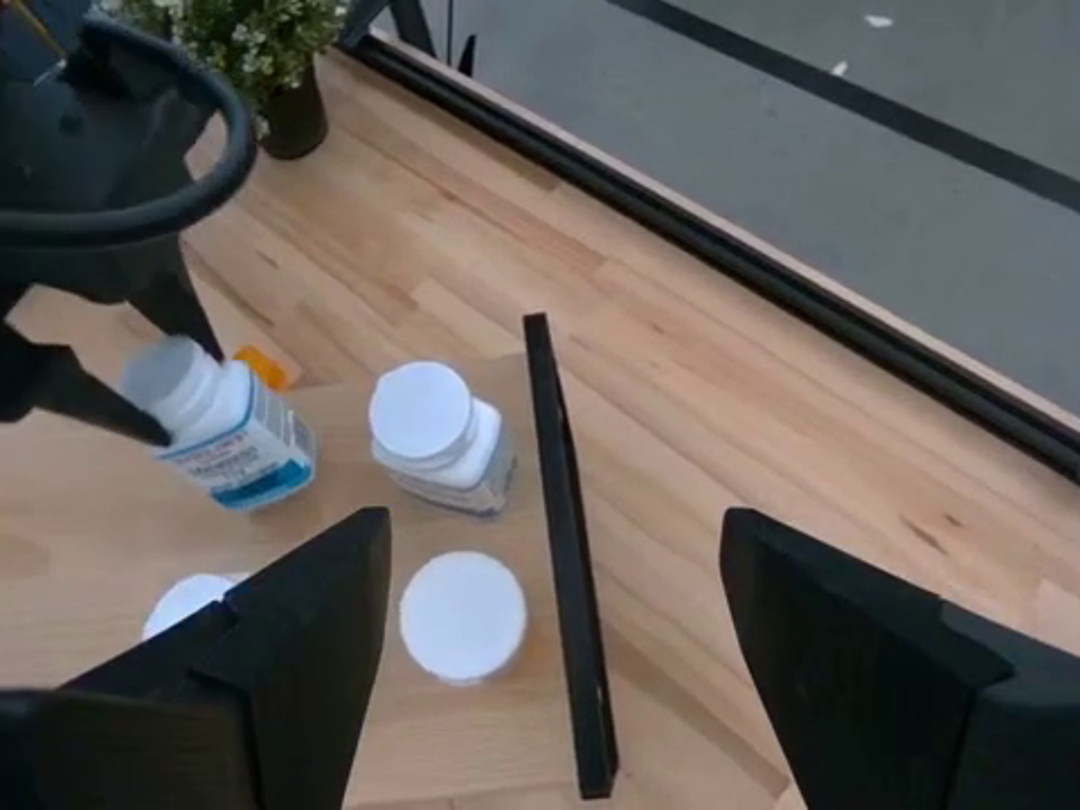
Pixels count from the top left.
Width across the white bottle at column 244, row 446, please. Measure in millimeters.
51 mm, roughly.
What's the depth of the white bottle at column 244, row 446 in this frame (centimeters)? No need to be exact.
Looks like 31 cm.
